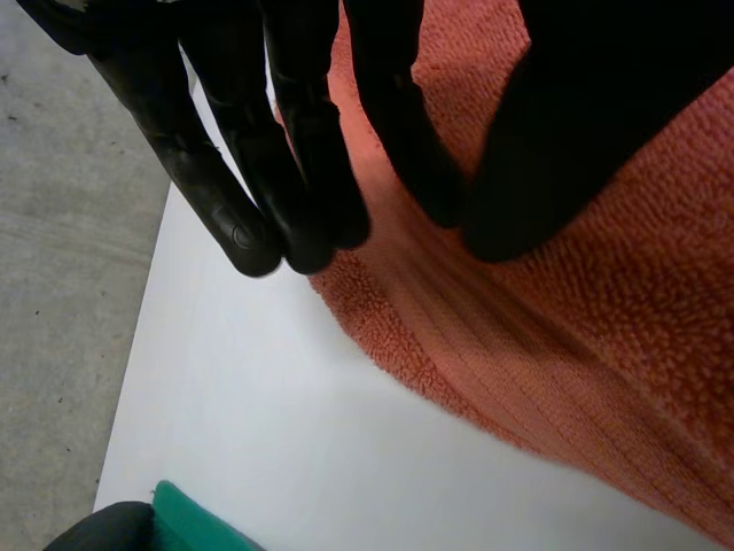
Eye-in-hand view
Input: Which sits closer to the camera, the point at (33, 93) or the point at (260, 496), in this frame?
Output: the point at (260, 496)
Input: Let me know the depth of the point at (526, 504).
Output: roughly 12.0 centimeters
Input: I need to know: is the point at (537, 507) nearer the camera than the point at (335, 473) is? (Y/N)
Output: Y
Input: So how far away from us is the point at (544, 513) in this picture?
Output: roughly 11.6 centimeters
